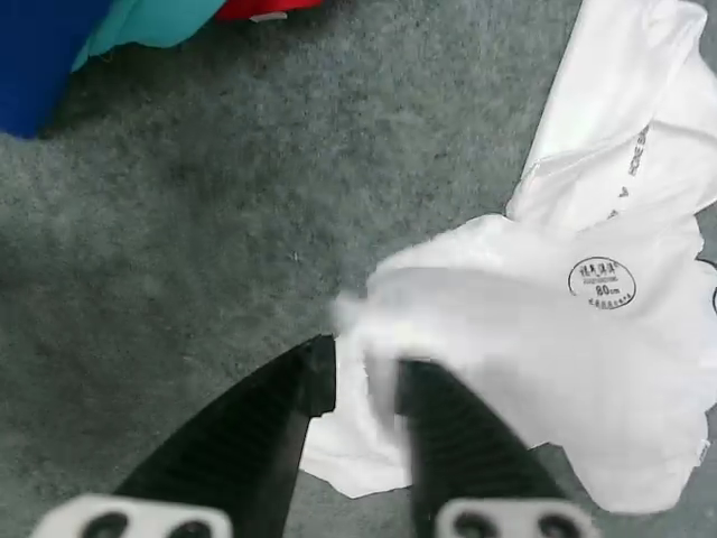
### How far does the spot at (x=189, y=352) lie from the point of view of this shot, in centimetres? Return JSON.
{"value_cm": 23.6}

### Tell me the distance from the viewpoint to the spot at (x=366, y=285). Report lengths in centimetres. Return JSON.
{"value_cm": 24.1}

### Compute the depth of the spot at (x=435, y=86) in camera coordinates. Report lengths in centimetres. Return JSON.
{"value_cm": 22.7}

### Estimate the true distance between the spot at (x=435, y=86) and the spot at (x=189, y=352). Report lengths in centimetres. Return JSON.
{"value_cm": 16.6}

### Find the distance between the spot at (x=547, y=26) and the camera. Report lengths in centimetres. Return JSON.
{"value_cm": 22.9}

